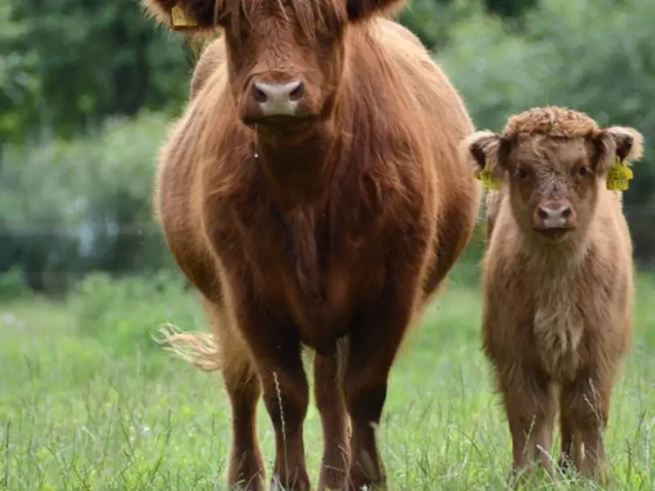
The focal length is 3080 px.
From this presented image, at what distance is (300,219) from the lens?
1281 centimetres

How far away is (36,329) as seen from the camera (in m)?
38.5

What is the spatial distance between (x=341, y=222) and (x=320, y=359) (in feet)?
6.12

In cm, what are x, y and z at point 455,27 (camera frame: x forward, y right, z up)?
(5144, 213, 364)

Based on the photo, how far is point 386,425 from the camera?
1473 cm

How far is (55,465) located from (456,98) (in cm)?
423

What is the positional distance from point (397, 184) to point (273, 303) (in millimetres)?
798

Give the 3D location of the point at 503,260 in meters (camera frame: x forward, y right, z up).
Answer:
(14.55, 0.83, -0.07)

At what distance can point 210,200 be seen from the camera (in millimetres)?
13359

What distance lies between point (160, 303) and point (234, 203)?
22943 millimetres

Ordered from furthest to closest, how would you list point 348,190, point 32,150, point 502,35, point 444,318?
1. point 32,150
2. point 502,35
3. point 444,318
4. point 348,190

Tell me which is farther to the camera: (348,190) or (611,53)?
(611,53)

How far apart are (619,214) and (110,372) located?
25.1ft

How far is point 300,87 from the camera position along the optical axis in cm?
1130

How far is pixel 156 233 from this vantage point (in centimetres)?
5350

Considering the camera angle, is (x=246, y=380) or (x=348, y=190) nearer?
(x=348, y=190)

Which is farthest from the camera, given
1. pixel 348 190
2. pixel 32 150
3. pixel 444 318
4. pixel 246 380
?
pixel 32 150

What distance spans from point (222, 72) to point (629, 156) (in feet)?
7.96

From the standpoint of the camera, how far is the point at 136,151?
180ft

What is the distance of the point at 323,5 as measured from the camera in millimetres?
11852

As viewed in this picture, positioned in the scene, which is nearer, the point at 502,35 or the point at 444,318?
the point at 444,318

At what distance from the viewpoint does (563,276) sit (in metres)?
14.1

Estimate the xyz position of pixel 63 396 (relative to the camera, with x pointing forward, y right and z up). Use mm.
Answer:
(21766, -1866, -1066)
